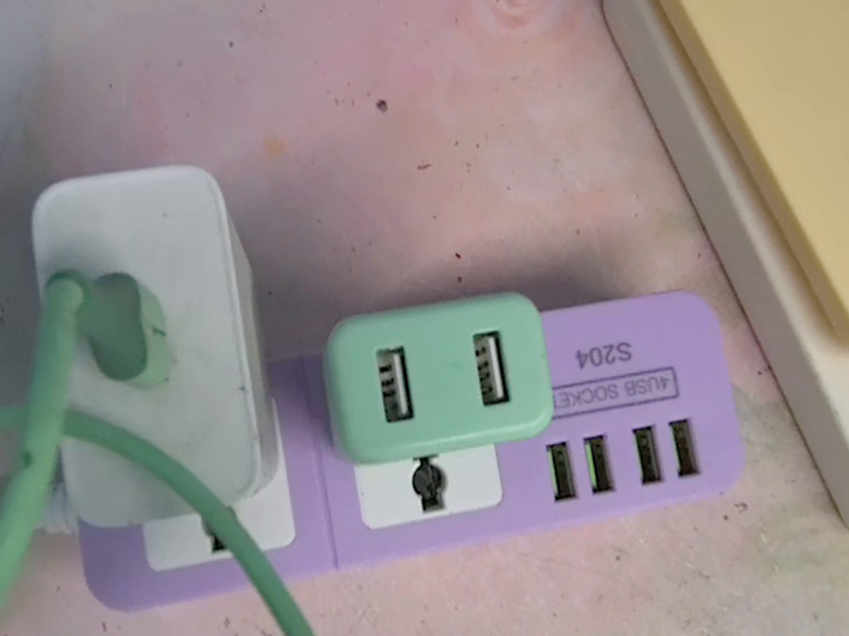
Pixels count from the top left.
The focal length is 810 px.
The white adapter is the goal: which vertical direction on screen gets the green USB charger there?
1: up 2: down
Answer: 1
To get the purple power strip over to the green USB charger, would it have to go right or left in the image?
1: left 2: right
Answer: 1
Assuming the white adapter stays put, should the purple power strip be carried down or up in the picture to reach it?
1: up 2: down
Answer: 1
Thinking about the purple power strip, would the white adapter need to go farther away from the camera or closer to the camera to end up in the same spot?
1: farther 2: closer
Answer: 1
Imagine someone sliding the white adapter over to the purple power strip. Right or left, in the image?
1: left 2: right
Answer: 2
